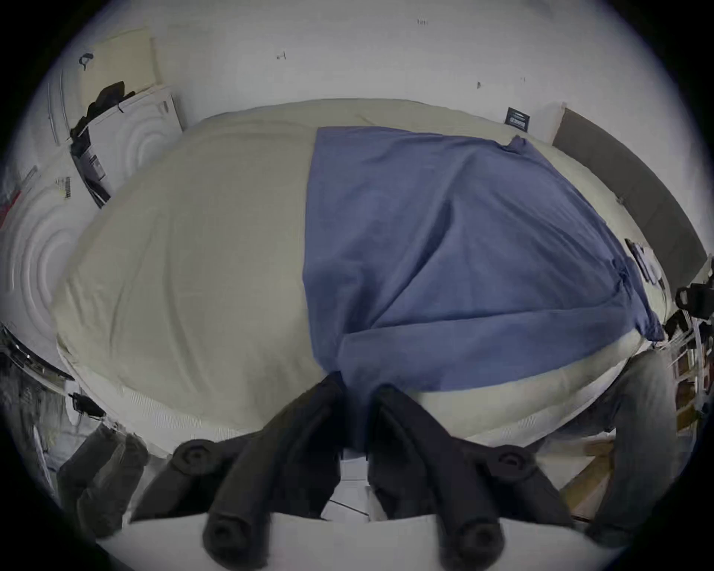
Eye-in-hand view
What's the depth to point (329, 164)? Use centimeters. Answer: Maybe 24.5 centimeters.
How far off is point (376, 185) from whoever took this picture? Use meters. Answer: 0.220 meters, roughly.
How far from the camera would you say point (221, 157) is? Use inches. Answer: Maybe 11.4 inches.
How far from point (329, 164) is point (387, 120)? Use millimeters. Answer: Just about 294 millimeters.
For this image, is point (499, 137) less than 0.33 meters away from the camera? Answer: No
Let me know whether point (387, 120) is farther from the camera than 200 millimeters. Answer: Yes
